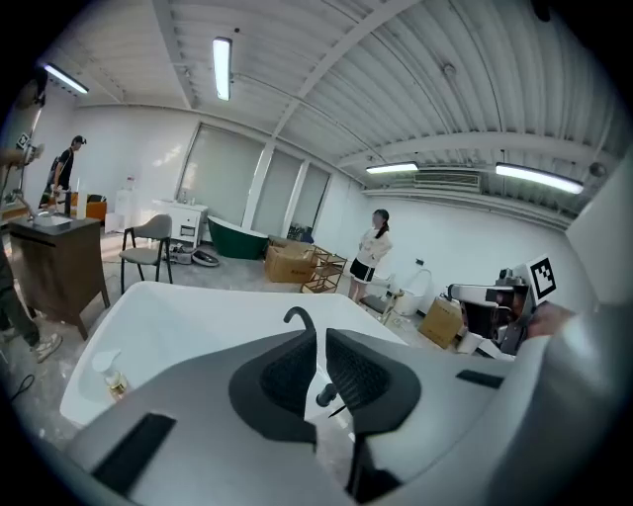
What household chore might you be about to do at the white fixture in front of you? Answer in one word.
Cleaning
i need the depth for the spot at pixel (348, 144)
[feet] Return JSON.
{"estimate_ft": 9.0}
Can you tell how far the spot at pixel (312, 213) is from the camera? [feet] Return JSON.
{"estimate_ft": 13.6}
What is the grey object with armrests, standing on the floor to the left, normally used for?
It is a chair, which is normally used for sitting on.
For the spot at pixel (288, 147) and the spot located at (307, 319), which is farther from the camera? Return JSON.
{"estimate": "spot at pixel (288, 147)"}
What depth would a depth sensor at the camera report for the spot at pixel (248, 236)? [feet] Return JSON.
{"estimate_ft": 9.1}
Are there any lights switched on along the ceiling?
Yes, several long ceiling lights are switched on.
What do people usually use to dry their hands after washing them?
A towel
